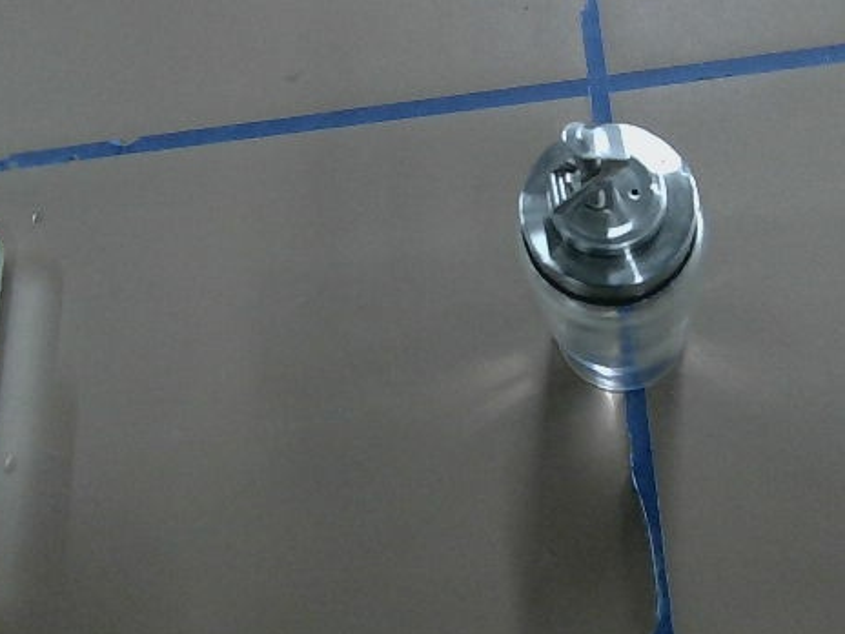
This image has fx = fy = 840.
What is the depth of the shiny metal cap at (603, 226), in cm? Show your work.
Real span: about 5.3 cm
Opposite edges: (569, 294), (650, 133)
Span in pixels = sqrt((650 - 569)^2 + (294 - 133)^2) = 180 px
Distance from the camera = focal length * real span / span in pixels = 840 * 5.3 / 180 = 24.7 cm
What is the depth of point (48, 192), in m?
0.470
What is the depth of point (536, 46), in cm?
45.1
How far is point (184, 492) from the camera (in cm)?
40.2
